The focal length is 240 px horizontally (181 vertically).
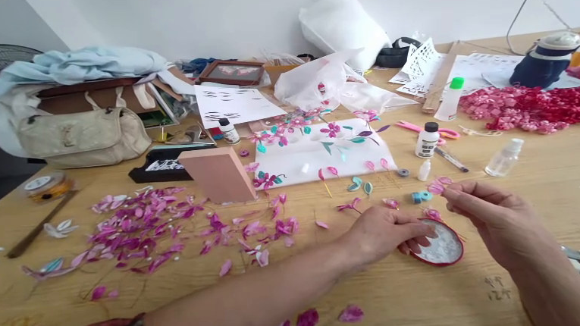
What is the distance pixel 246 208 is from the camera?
446 mm

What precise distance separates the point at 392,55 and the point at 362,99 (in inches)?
15.64

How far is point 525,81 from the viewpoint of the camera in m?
0.539

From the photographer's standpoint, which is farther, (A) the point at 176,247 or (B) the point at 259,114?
(B) the point at 259,114

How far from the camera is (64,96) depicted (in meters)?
0.576

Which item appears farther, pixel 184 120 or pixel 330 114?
pixel 184 120

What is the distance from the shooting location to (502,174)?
16.07 inches

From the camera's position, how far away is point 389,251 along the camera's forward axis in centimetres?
28.5

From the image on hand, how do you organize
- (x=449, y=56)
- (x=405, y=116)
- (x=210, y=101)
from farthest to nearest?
(x=449, y=56) → (x=210, y=101) → (x=405, y=116)

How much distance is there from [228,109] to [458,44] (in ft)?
3.621

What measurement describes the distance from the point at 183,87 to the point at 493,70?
3.225 ft

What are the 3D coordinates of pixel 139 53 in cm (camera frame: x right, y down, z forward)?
(-38.6, -36.7, 55.7)

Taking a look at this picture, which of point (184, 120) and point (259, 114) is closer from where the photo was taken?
point (259, 114)

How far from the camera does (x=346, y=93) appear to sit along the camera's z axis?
0.677m

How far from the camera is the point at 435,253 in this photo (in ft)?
1.120

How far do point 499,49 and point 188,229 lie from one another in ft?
4.384

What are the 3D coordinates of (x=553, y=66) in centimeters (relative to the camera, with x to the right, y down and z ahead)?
(64.7, -30.7, 49.5)

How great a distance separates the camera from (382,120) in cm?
57.6

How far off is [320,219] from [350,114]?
0.378 metres

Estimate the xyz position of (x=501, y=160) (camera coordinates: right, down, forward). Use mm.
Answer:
(357, -5, 392)

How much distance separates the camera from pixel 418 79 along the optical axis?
0.711 metres

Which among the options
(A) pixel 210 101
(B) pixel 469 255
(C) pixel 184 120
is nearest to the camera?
(B) pixel 469 255

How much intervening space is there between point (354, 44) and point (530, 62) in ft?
1.743
